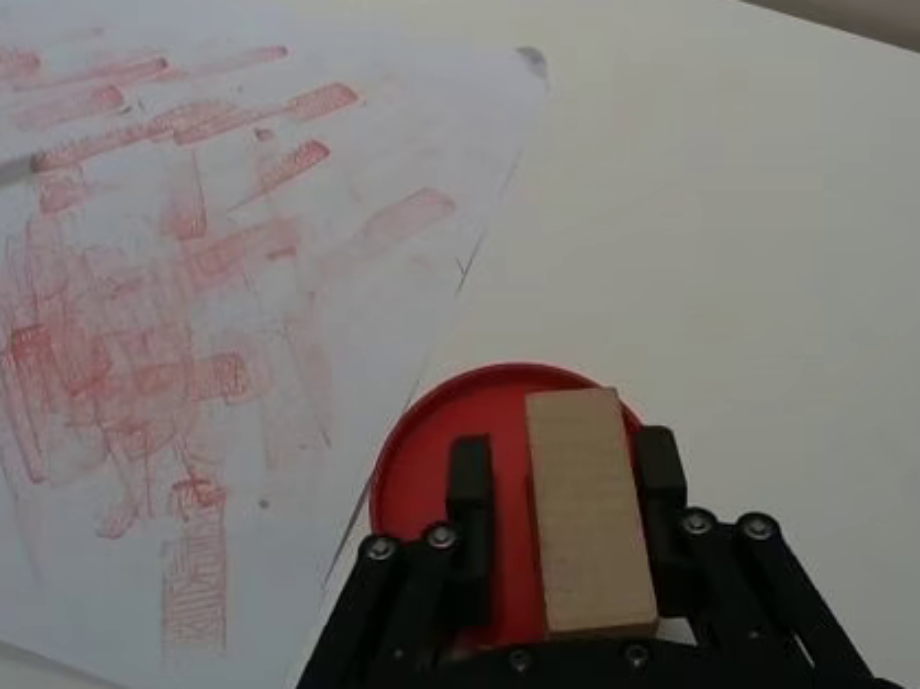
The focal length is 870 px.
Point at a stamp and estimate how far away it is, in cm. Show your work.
Pixel: (585, 523)
Opposite edges: (536, 518), (637, 508)
Size in the image = √((637 − 536)² + (518 − 508)²) = 101 px
Real size ≈ 1.8 cm
Distance = focal length × real size ÷ size in the image = 870 × 1.8 ÷ 101 = 15.5 cm
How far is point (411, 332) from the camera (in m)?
0.226
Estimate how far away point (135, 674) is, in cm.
17.0
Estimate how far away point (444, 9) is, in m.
0.309
